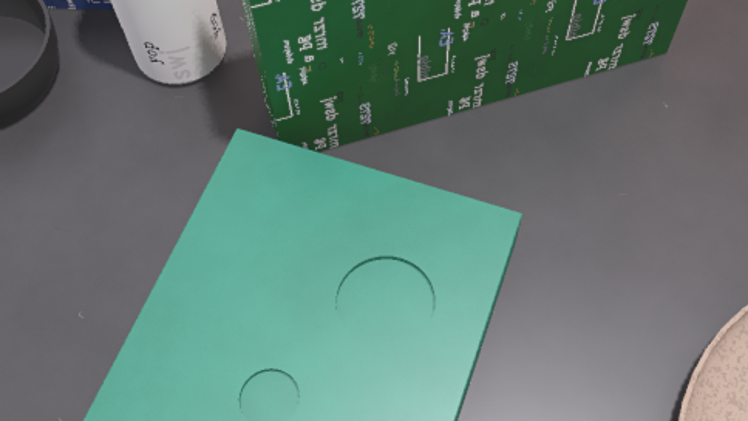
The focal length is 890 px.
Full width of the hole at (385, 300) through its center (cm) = 4.6
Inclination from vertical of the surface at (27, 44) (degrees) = 90
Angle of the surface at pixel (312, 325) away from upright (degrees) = 90
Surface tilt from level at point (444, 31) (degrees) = 90
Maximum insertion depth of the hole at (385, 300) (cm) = 0.4
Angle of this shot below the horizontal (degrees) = 61
